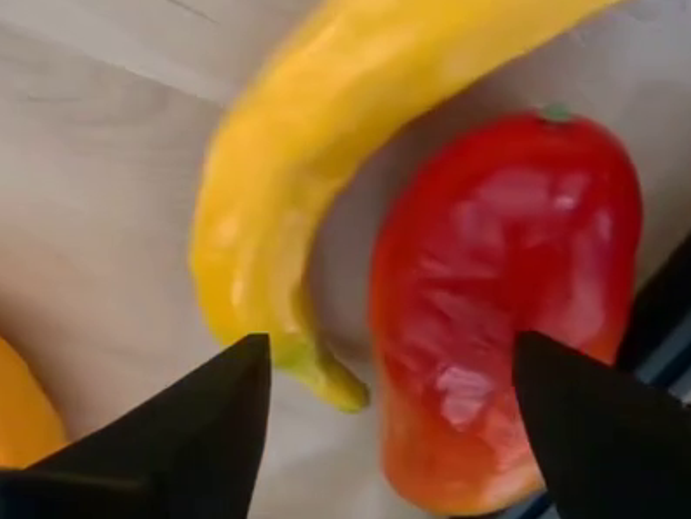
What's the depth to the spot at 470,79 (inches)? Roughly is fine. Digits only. 4
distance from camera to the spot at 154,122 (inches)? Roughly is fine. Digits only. 6
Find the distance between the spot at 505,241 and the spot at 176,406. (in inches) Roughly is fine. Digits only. 3
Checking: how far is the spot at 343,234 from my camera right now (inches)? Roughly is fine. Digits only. 7
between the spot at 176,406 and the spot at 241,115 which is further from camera spot at 241,115
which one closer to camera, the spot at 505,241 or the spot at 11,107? spot at 505,241
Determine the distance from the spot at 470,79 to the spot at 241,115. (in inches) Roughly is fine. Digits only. 2
